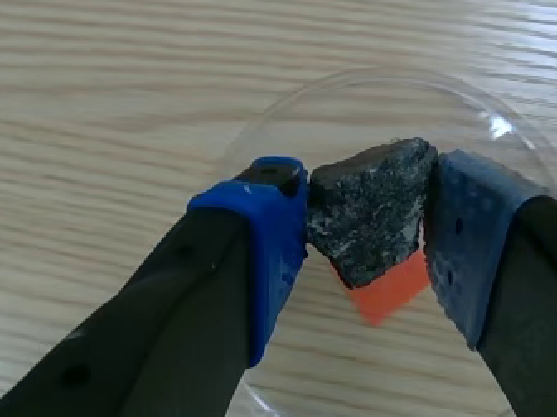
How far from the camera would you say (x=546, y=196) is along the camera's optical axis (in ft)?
0.356

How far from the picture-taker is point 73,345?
0.080 m

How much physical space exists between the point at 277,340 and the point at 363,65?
7.2 cm

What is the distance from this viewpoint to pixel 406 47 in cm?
16.1

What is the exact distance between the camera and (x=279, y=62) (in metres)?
0.164

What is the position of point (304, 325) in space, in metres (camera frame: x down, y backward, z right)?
(0.029, -0.161, 0.006)

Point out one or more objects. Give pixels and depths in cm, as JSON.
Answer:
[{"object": "grey speckled mineral", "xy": [368, 207], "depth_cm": 13.0}]

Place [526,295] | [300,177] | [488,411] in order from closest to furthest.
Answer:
[526,295] < [300,177] < [488,411]

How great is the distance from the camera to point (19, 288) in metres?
0.169

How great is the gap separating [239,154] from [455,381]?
77 mm

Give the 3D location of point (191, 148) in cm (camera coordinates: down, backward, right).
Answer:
(-1.5, -16.6, -2.2)

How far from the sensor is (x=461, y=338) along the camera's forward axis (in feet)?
0.516

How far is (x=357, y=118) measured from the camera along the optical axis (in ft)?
0.530

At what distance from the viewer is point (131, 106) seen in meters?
0.168

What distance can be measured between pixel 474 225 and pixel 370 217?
22 millimetres

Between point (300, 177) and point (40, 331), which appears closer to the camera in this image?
point (300, 177)

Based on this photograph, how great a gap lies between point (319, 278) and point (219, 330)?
0.061 meters

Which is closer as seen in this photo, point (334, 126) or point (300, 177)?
point (300, 177)
